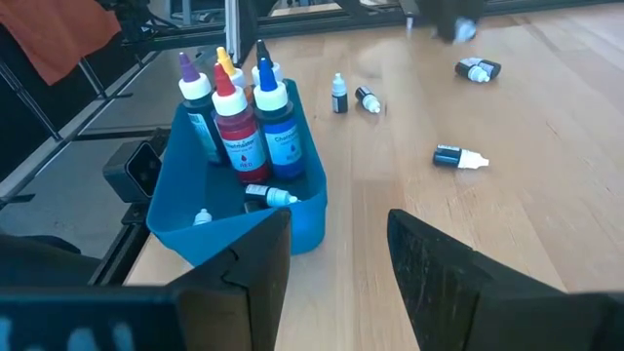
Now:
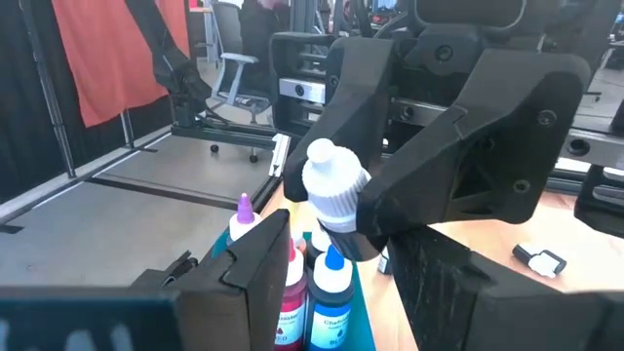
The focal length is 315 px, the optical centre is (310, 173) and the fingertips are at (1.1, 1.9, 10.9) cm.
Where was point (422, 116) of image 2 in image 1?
out of view
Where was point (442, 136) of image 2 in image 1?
out of view
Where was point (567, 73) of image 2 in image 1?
out of view
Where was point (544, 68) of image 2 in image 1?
out of view
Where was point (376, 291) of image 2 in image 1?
[330, 128]
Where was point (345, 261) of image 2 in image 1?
[278, 82]
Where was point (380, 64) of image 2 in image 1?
out of view
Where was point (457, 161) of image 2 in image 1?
out of view
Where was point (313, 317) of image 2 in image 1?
[266, 139]
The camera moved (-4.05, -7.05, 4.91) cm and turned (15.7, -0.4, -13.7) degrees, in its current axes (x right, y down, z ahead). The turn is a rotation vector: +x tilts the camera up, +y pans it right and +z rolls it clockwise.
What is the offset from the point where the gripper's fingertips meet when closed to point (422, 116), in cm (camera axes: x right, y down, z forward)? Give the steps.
In image 1: out of view, so can't triangulate
Estimated depth ≈ 14.6 cm
Right of the camera = (x − centre x) × depth ÷ focal length = (422 − 310) × 14.6 ÷ 315 = 5.2 cm
Down from the camera = (y − centre y) × depth ÷ focal length = (116 − 173) × 14.6 ÷ 315 = -2.6 cm
Offset = (right, down, depth) − fingertips = (5.2, -2.6, 14.6) − (1.1, 1.9, 10.9) = (4.1, -4.5, 3.7) cm
Is that point where the fingertips would close? no
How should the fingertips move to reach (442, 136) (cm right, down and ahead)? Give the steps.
In image 1: out of view, so can't triangulate
Estimated depth ≈ 9.2 cm
Right of the camera = (x − centre x) × depth ÷ focal length = (442 − 310) × 9.2 ÷ 315 = 3.9 cm
Down from the camera = (y − centre y) × depth ÷ focal length = (136 − 173) × 9.2 ÷ 315 = -1.1 cm
Offset = (right, down, depth) − fingertips = (3.9, -1.1, 9.2) − (1.1, 1.9, 10.9) = (2.8, -3.0, -1.7) cm
Is that point where the fingertips would close? no
